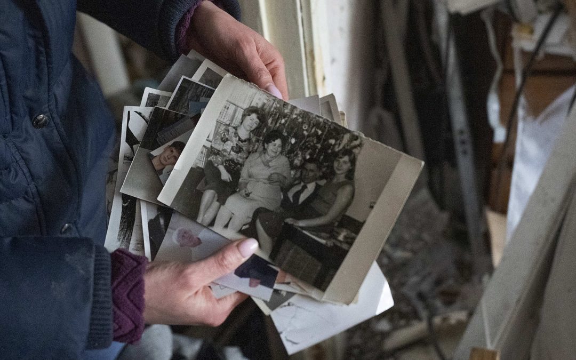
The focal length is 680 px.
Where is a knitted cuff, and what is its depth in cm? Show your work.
Pixel: (101, 302)
Edges: (100, 348), (102, 246)
Span in pixels = √((102 − 100)² + (348 − 246)²) = 102 px
Actual span ≈ 8.7 cm
Depth = focal length × actual span / span in pixels = 680 × 8.7 / 102 = 58.0 cm
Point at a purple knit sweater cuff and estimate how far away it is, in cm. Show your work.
Pixel: (127, 295)
Edges: (127, 251), (128, 342)
Span in pixels = √((128 − 127)² + (342 − 251)²) = 91 px
Actual span ≈ 8.0 cm
Depth = focal length × actual span / span in pixels = 680 × 8.0 / 91 = 59.8 cm
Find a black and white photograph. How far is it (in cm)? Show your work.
Pixel: (285, 181)
Edges: (188, 144), (396, 215)
Span in pixels = √((396 − 188)² + (215 − 144)²) = 220 px
Actual span ≈ 20.0 cm
Depth = focal length × actual span / span in pixels = 680 × 20.0 / 220 = 61.8 cm
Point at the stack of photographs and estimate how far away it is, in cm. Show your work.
Pixel: (263, 197)
Edges: (124, 114), (389, 289)
Span in pixels = √((389 − 124)² + (289 − 114)²) = 318 px
Actual span ≈ 29.3 cm
Depth = focal length × actual span / span in pixels = 680 × 29.3 / 318 = 62.7 cm
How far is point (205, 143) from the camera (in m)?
0.621
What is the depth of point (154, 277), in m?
0.614
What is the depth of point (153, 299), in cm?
61.8
